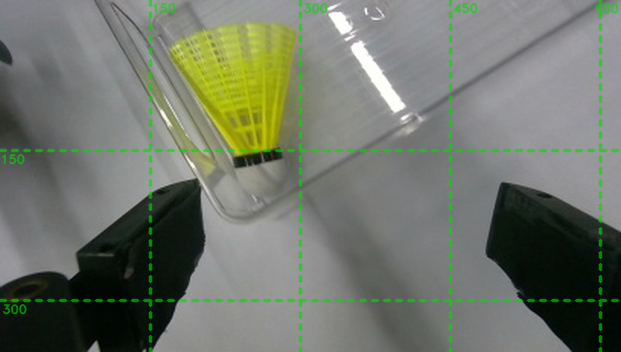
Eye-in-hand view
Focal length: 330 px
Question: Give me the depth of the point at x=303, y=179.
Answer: 7.7 in

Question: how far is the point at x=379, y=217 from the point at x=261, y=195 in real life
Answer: 2.7 in

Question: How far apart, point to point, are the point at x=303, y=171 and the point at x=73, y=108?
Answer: 5.9 in

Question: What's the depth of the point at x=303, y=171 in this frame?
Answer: 7.8 in

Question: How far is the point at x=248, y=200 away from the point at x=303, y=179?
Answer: 1.4 in

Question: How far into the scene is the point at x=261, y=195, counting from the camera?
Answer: 7.1 in

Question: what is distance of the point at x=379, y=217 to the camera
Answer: 7.6 in

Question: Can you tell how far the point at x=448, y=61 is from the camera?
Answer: 7.9 in

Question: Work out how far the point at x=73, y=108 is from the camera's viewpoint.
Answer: 8.2 in

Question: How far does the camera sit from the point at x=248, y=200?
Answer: 7.7 in

